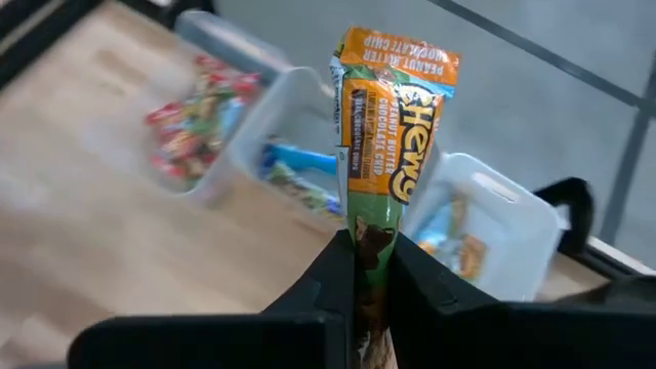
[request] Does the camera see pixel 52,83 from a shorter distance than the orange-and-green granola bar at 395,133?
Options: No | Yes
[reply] No
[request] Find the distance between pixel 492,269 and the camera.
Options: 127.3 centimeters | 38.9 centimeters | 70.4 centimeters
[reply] 38.9 centimeters
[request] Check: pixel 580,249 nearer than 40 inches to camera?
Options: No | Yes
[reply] Yes
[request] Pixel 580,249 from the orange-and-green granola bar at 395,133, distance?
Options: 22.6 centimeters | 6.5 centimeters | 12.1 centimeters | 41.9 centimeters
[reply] 41.9 centimeters
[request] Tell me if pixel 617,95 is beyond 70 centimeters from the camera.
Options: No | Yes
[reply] Yes
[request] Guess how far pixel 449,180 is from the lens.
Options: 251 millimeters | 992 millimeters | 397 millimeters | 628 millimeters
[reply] 397 millimeters
